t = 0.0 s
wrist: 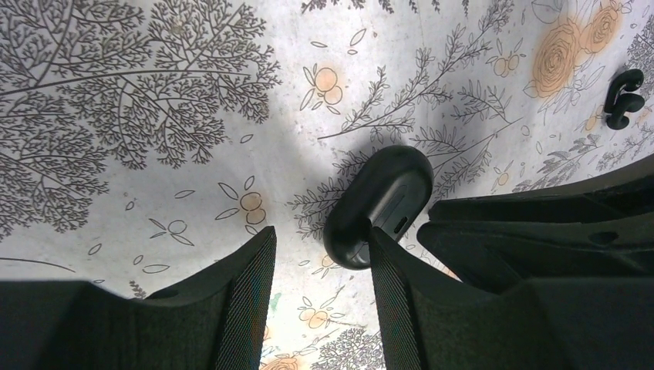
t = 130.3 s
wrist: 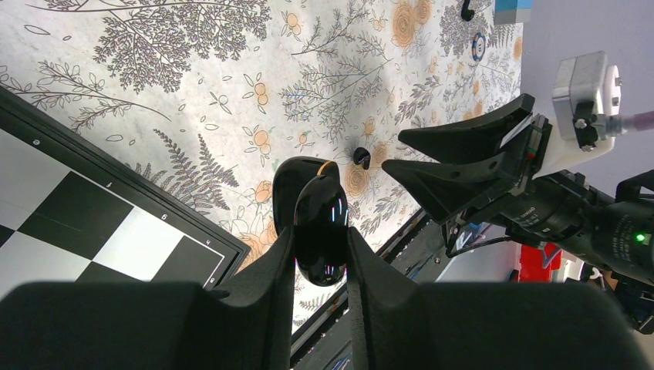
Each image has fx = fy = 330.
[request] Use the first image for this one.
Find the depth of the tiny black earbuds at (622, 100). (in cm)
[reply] 23 centimetres
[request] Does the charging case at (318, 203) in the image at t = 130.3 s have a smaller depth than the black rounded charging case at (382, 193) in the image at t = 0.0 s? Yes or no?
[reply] yes
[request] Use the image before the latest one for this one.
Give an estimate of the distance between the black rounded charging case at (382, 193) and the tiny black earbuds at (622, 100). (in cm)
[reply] 21 centimetres
